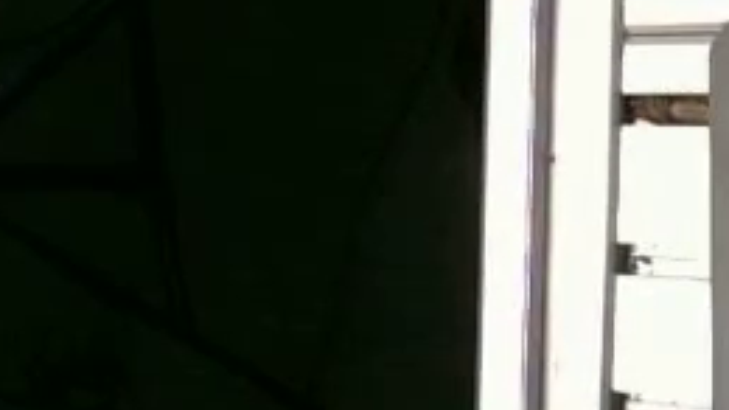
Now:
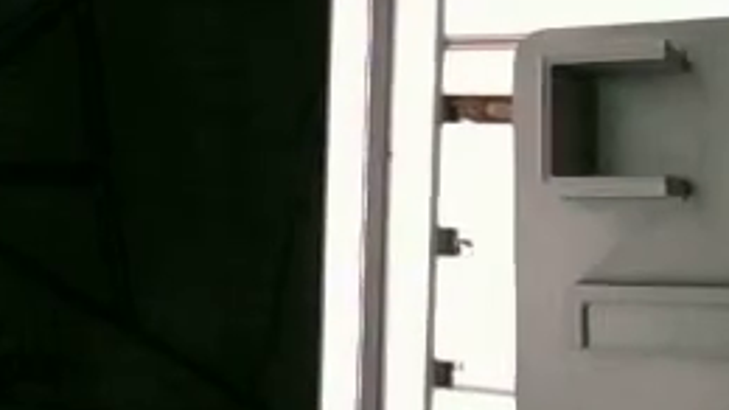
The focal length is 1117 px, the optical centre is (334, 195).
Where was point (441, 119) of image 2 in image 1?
[620, 121]
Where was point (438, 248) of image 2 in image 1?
[616, 265]
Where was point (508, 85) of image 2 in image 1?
[703, 83]
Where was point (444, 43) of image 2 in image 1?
[623, 35]
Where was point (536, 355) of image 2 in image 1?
out of view
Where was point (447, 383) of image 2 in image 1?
out of view
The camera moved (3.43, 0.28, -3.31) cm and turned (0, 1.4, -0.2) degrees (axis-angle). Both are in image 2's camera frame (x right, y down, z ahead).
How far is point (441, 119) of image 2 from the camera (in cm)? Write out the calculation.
Same point in image 1: (620, 121)
Lens distortion: small
Corrected for the turn = (620, 121) rotated by (0, -1.4, 0.2) degrees = (591, 122)
Parallax in x = 591 − 441 = 150 px
Pixels from centre = 591 − 334 = 257 px
Depth = (focal length × move right − pixels from centre × move ahead) / parallax = (1117 × 3.43 − 257 × (-3.31)) / 150 = (3831.31 − (-850.67)) / 150 = 4681.98 / 150 = 31.2 cm
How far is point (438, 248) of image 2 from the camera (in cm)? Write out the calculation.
Same point in image 1: (616, 265)
Lens distortion: small
Corrected for the turn = (616, 265) rotated by (0, -1.4, 0.2) degrees = (587, 266)
Parallax in x = 587 − 438 = 149 px
Pixels from centre = 587 − 334 = 253 px
Depth = (focal length × move right − pixels from centre × move ahead) / parallax = (1117 × 3.43 − 253 × (-3.31)) / 149 = (3831.31 − (-837.43)) / 149 = 4668.74 / 149 = 31.3 cm
